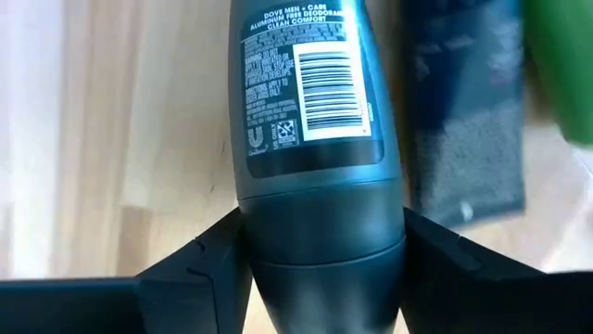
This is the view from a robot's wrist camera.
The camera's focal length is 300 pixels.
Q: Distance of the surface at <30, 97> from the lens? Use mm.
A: 113
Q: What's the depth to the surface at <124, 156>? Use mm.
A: 119
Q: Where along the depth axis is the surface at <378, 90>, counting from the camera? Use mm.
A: 75
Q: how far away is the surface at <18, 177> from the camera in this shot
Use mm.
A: 123
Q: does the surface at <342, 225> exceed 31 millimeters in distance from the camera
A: Yep
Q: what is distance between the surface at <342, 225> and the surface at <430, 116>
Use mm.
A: 50
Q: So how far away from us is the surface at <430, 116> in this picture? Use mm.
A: 94
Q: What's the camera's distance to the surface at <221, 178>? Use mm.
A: 121
